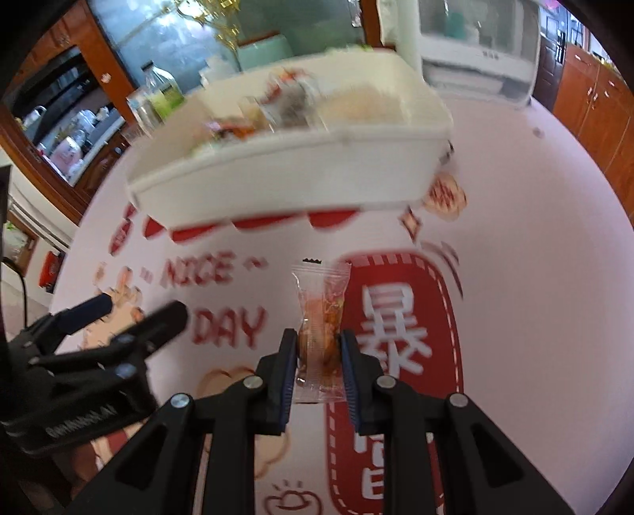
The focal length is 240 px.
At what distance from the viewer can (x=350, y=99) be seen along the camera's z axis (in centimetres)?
15.9

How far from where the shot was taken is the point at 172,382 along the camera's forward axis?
0.171m

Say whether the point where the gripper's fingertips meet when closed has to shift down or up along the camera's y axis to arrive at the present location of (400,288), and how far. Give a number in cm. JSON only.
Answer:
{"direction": "up", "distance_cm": 2.4}

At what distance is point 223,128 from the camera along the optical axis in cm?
26.2

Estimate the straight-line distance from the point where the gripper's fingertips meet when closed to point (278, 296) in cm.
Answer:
6.9

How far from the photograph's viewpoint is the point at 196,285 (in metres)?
0.209

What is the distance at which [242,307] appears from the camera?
0.622ft

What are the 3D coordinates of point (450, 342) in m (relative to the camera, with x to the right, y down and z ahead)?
(0.093, 0.049, 0.147)

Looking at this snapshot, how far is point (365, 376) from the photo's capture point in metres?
0.080

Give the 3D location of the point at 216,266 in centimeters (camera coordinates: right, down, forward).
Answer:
(-9.5, -0.6, 21.3)

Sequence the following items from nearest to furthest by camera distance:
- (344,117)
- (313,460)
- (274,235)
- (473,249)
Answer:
(313,460) < (344,117) < (473,249) < (274,235)

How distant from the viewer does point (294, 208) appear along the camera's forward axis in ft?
0.691

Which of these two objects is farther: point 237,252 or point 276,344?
point 237,252

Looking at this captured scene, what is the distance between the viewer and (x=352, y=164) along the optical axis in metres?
0.158

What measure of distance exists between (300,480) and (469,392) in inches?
5.23

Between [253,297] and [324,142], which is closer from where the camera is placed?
[324,142]

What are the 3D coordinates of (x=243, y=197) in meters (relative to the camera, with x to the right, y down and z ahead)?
(-0.064, -0.065, 0.196)

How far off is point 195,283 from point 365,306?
6.14 inches

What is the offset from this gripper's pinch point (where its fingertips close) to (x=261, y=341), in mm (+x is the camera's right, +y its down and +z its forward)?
(-44, 16, 45)

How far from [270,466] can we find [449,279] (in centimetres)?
19.3

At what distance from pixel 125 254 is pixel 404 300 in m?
0.348

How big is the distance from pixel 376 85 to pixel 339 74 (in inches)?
2.22

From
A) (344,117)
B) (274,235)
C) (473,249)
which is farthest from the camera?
(274,235)

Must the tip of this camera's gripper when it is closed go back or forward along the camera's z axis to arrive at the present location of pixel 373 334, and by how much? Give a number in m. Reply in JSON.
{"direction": "forward", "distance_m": 0.032}

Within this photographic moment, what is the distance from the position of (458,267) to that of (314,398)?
0.473ft

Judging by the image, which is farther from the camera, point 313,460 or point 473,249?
point 473,249

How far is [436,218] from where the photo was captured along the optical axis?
7.51 inches
